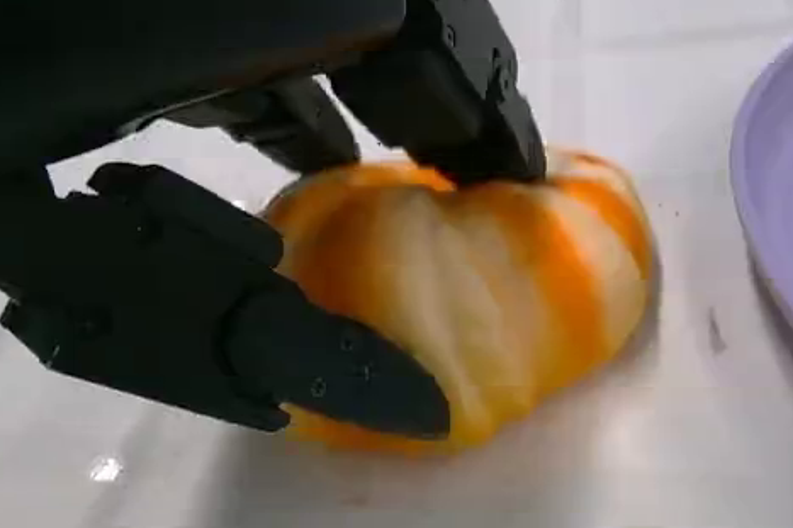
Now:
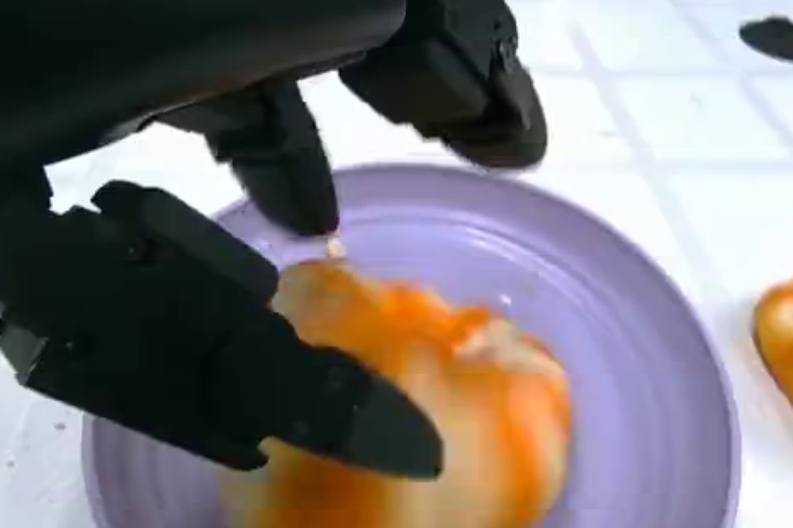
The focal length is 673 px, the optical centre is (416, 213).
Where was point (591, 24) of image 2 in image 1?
out of view
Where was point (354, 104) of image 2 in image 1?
out of view
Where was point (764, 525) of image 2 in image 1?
out of view
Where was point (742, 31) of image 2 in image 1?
out of view
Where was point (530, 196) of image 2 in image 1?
out of view
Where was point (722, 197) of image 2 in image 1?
out of view
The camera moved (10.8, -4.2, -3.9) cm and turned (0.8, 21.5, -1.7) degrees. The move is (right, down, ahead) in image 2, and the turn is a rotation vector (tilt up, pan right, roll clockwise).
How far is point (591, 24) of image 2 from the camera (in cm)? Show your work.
Same point in image 1: out of view, so can't triangulate
Estimated depth ≈ 45.0 cm
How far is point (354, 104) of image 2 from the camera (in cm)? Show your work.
Same point in image 1: out of view, so can't triangulate
Estimated depth ≈ 36.5 cm
